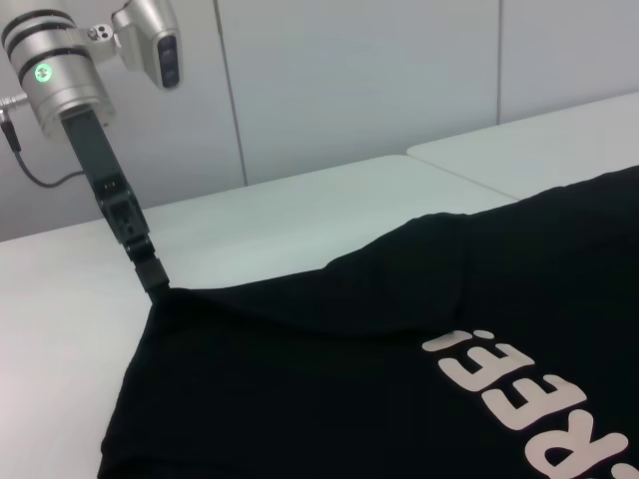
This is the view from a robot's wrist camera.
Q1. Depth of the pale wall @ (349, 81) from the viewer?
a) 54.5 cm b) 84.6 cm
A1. b)

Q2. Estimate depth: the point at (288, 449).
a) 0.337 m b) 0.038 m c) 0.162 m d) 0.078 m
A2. a)

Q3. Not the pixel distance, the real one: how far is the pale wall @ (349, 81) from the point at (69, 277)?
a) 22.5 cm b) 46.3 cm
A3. b)

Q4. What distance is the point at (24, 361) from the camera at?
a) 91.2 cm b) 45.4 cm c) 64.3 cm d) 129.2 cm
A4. b)

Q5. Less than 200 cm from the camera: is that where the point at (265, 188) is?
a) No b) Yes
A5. b)

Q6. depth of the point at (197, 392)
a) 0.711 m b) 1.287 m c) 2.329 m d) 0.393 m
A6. d)

